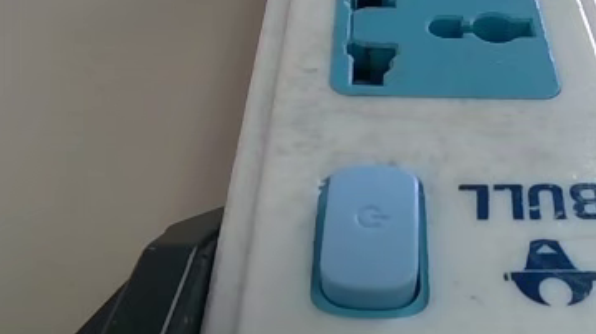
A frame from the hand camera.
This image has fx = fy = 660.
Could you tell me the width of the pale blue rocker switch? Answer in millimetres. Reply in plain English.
The real-world width of the pale blue rocker switch is close to 13 mm.
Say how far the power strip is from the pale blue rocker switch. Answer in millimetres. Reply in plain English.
Going straight from the power strip to the pale blue rocker switch covers 21 mm.
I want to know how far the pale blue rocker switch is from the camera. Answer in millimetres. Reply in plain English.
The distance between the lens and the pale blue rocker switch is 73 mm.
